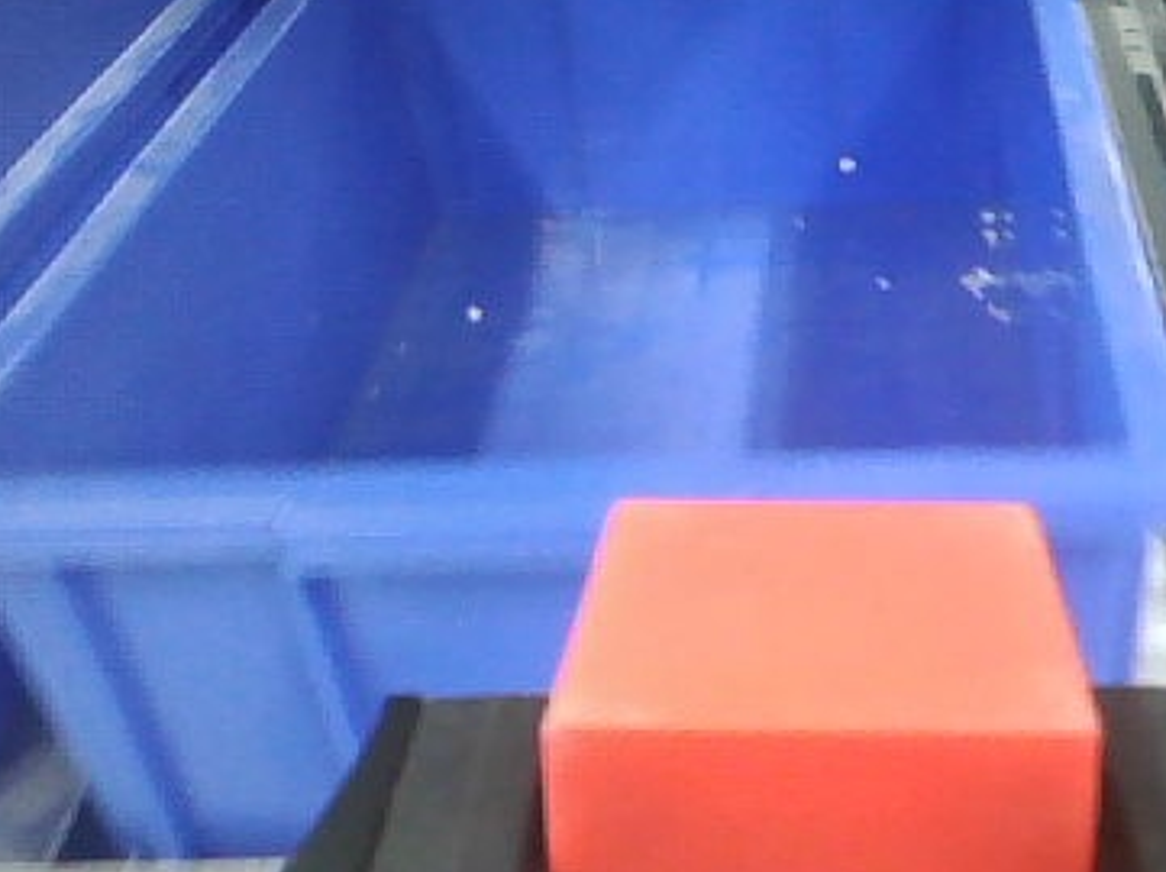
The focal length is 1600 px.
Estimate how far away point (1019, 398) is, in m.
0.707
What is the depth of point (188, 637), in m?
0.452
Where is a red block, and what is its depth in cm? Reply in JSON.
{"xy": [825, 734], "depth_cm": 9.4}
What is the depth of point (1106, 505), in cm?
40.1
